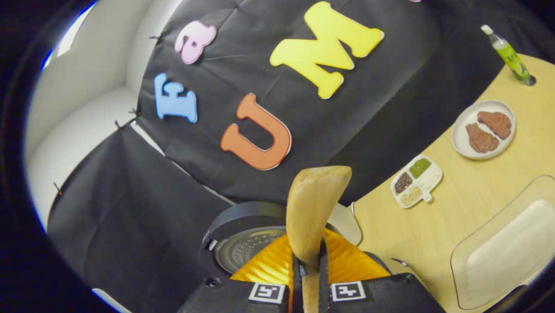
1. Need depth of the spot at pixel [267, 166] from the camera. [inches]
Roughly 33.0 inches
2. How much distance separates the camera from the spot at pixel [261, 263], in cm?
Roughly 9.1 centimeters
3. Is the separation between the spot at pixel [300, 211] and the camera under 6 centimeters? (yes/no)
No
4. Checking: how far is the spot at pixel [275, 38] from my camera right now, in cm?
Roughly 59.9 centimeters
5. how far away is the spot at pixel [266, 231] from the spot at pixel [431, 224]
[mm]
Roughly 385 millimeters
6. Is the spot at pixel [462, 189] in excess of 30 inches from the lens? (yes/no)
No
